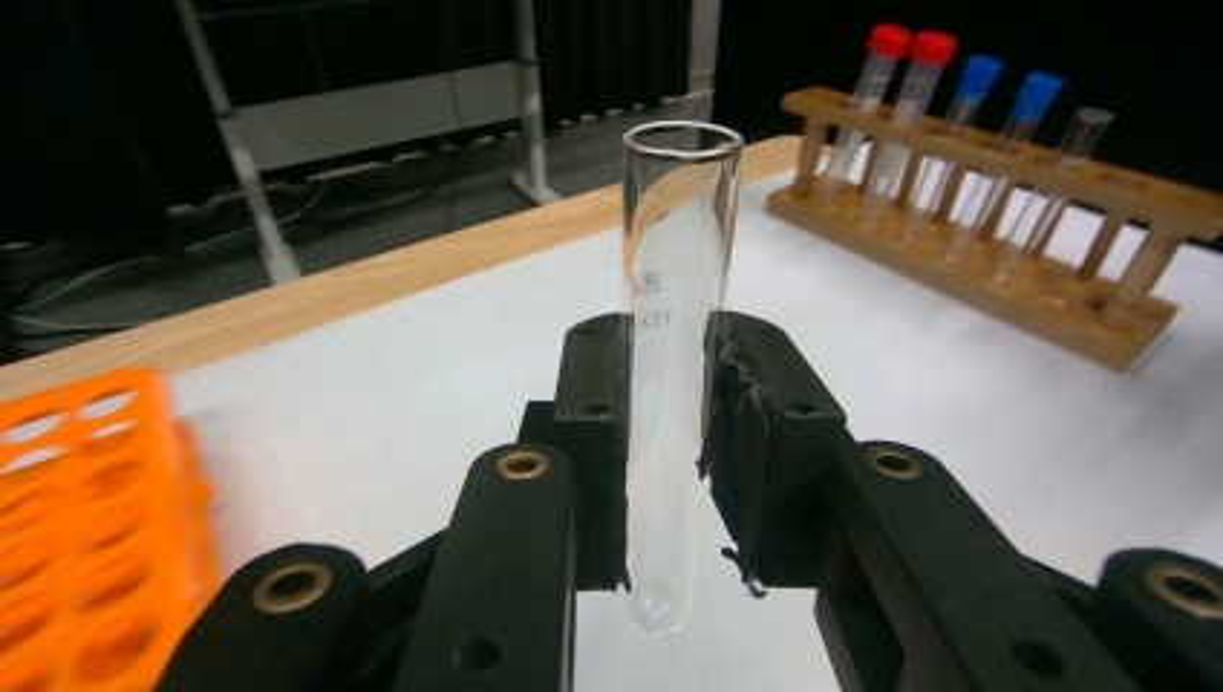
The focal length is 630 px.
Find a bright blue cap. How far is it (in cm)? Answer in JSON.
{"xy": [1042, 85], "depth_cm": 31.3}
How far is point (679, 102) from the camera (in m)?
2.652
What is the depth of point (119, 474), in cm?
20.7
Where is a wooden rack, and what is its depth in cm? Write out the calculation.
Pixel: (1103, 315)
Opposite edges: (798, 176), (1159, 279)
Apparent size = sqrt((1159 - 798)^2 + (279 - 176)^2) = 375 px
Actual size: about 21.3 cm
Distance from the camera = focal length * actual size / apparent size = 630 * 21.3 / 375 = 35.8 cm
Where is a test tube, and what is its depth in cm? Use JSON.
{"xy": [693, 234], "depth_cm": 6.9}
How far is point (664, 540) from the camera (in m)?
0.095
